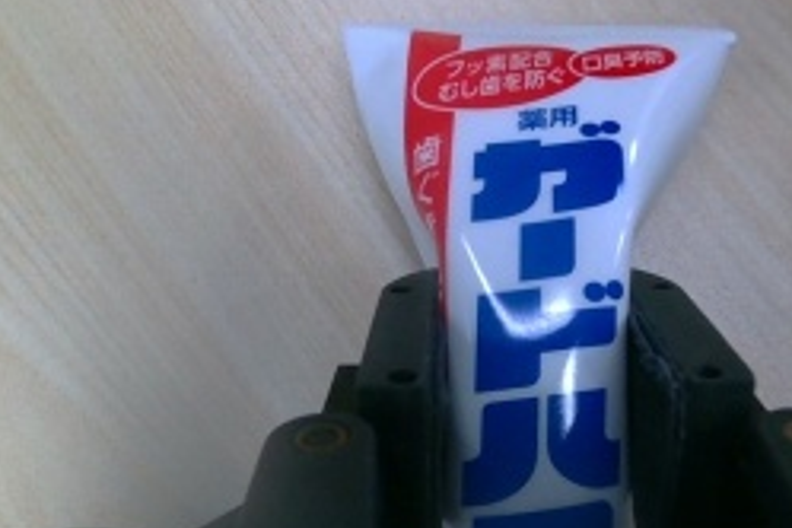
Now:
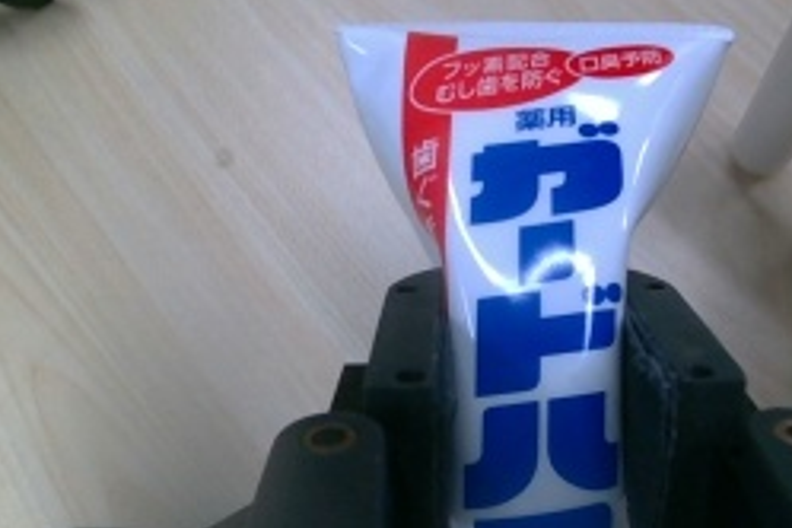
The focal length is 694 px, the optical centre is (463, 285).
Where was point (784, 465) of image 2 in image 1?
on the gripper
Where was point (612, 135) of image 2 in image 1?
moved
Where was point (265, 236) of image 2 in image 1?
out of view
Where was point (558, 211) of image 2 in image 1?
moved
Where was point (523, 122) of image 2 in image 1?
moved
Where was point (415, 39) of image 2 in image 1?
moved
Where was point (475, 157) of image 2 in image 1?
moved
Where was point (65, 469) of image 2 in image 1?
out of view
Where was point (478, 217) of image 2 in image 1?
moved
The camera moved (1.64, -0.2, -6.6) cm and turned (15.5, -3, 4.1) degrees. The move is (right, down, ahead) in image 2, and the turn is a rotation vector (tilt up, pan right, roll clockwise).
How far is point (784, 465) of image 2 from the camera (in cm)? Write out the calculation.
Same point in image 1: it moves with the camera, so can't triangulate
Estimated depth ≈ 6.4 cm
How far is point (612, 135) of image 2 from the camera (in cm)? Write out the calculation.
Same point in image 1: it moved, so can't triangulate
Estimated depth ≈ 8.7 cm
